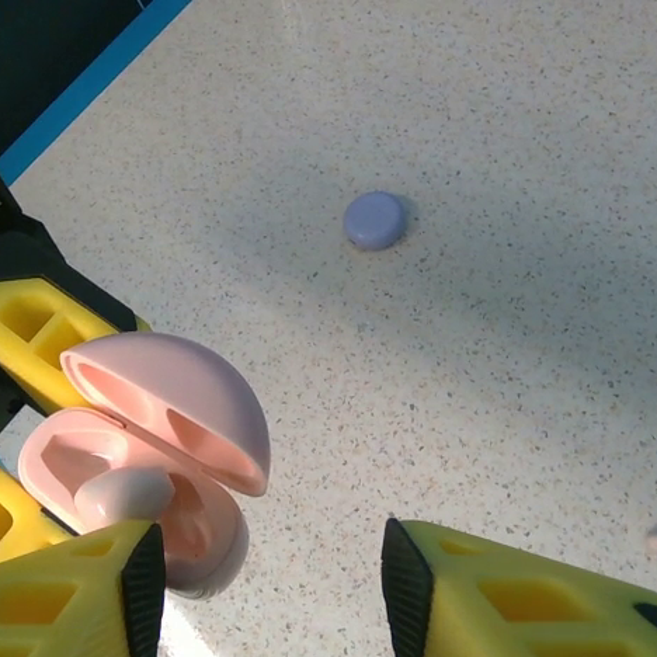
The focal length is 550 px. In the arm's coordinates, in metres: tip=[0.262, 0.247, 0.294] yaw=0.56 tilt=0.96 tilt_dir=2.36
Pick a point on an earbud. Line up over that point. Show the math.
Earbud: at (124, 494)
Where the gripper would land: (414, 595)
Offset right in the image ≈ -0.023 m
Offset up in the image ≈ 0.009 m
Image right, in the arm's axes = (cos(yaw), sin(yaw)) = (cos(0.56), sin(0.56)) = (0.847, 0.531)
Image up, in the arm's axes = (-sin(yaw), cos(yaw)) = (-0.531, 0.847)
Move = offset right × image right + offset up × image up = -0.023 × (0.847, 0.531) + 0.009 × (-0.531, 0.847) = (-0.024, -0.005) m
Goal = tip + move = (0.262, 0.247) + (-0.024, -0.005) = (0.238, 0.242) m
Distance to move = √((-0.024)² + (-0.005)²) = 0.025 m
Lined up already (within 0.02 m)? 0.025 ≥ 0.02, so no
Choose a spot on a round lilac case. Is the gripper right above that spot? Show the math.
Round lilac case: at (375, 219)
Where the gripper would land: (414, 595)
Offset right in the image ≈ 0.005 m, ignoring height (the point only appears left of the landing spot because of the viewpoint)
Offset up in the image ≈ 0.267 m
Image right, in the arm's axes = (cos(yaw), sin(yaw)) = (cos(0.56), sin(0.56)) = (0.847, 0.531)
Image up, in the arm's axes = (-sin(yaw), cos(yaw)) = (-0.531, 0.847)
Move = offset right × image right + offset up × image up = 0.005 × (0.847, 0.531) + 0.267 × (-0.531, 0.847) = (-0.138, 0.229) m
Goal = tip + move = (0.262, 0.247) + (-0.138, 0.229) = (0.124, 0.476) m
Distance to move = √((-0.138)² + 0.229²) = 0.267 m
Lined up (within 0.02 m)? 0.267 ≥ 0.02, so no
